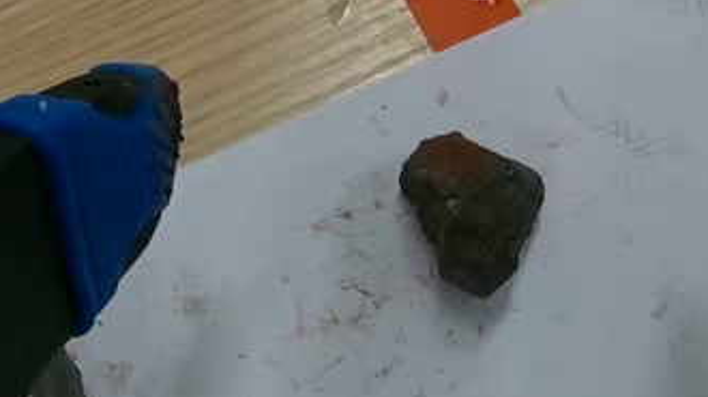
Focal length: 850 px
The dark brown rock near (473, 209) — depth? A rough figure will do. -> 14 cm.
Could you tell me whether the dark brown rock near (473, 209) would fit into a gap 4 cm wide? -> Yes.
